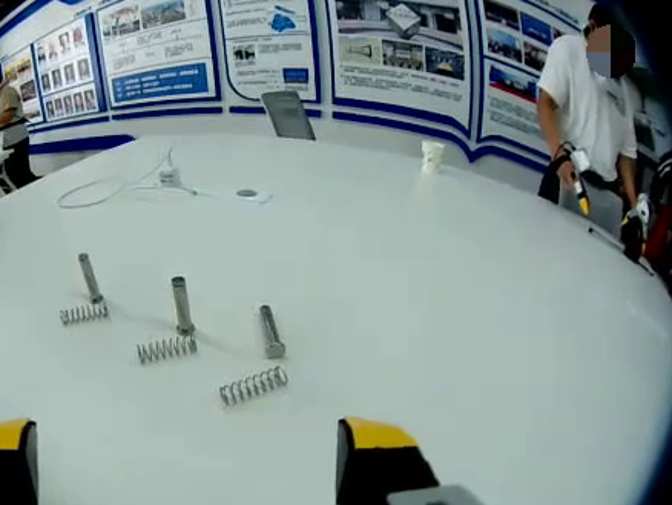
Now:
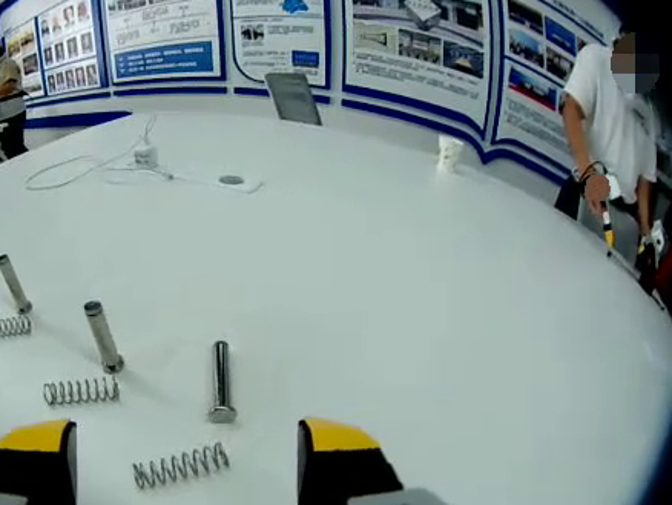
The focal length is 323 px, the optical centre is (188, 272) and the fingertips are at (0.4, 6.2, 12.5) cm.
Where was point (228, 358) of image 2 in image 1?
[272, 315]
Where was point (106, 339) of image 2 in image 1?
[184, 309]
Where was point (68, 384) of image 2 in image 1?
[155, 344]
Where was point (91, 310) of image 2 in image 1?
[177, 282]
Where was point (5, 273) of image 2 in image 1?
[84, 269]
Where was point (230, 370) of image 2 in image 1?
[276, 323]
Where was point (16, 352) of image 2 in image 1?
[100, 329]
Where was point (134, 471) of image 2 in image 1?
[220, 392]
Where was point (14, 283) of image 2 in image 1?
[91, 277]
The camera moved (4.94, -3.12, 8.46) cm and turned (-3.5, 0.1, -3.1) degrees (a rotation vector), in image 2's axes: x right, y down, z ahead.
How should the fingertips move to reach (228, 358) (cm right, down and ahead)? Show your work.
In image 1: (272, 315)
Lens distortion: small
Corrected for the turn = (272, 315) rotated by (3.5, -0.1, 3.1) degrees = (269, 299)
Disparity in y = 299 - 358 = -59 px
Pixels from centre = 299 - 272 = 27 px
Depth = (focal length × move down - pixels from centre × move ahead) / disparity = (323 × (-3.12) - 27 × 8.46) / (-59) = (-1007.76 - 228.42) / (-59) = -1236.18 / (-59) = 21.0 cm
Right of the camera ≈ 2.7 cm
Down from the camera ≈ 5.8 cm
From the fingertips = (right, down, depth) - fingertips = (2.7, 5.8, 21.0) - (0.4, 6.2, 12.5) = (2.3, -0.4, 8.5) cm
Between the fingers? no
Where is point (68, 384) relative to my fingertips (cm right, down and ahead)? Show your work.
In image 1: (155, 344)
Lens distortion: too large to triangulate
Depth by eye ≈ 20.0 cm
Right of the camera ≈ -8.2 cm
Down from the camera ≈ 7.6 cm
From the fingertips = (right, down, depth) - fingertips = (-8.2, 7.6, 20.0) - (0.4, 6.2, 12.5) = (-8.6, 1.4, 7.5) cm
Between the fingers? no
